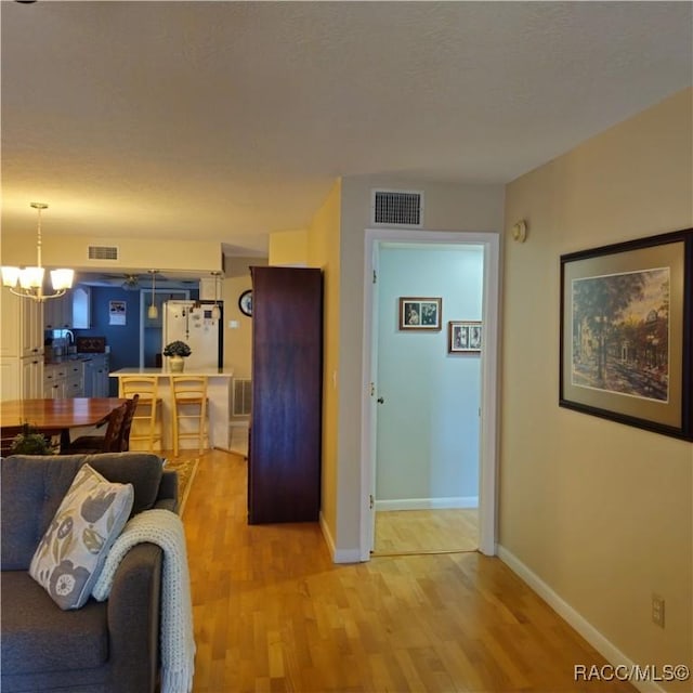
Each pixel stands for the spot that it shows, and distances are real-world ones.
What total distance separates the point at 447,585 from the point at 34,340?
18.0 feet

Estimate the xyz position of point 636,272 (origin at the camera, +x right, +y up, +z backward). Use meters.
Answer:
(1.21, 0.31, -2.35)

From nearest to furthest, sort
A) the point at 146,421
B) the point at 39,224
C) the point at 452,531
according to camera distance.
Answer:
the point at 452,531
the point at 39,224
the point at 146,421

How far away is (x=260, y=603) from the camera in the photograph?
2936mm

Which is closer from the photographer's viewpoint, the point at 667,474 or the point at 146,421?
the point at 667,474

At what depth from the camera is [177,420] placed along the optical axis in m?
6.38

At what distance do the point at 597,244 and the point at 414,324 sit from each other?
1.97 m

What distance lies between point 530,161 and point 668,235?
3.61ft

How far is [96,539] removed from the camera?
1.97 m

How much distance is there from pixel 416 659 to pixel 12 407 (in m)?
3.79

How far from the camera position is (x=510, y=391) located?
11.5ft

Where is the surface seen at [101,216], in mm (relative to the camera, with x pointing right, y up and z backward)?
(-2082, 1108, -4773)

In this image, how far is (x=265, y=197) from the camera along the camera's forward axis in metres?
4.04

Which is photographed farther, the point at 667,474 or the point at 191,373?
the point at 191,373

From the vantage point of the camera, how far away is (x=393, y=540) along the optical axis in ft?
12.7

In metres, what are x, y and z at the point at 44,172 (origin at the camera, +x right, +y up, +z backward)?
(-1.83, 1.05, -3.40)

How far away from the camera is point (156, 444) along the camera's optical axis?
6.48 metres

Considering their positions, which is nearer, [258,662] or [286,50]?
[286,50]

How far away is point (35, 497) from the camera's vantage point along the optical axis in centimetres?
225

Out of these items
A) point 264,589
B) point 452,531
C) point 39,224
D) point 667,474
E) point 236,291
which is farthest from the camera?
point 236,291

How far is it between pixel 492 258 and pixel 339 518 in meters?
1.90

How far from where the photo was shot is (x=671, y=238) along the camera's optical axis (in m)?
2.15

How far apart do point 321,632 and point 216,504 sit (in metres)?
2.18
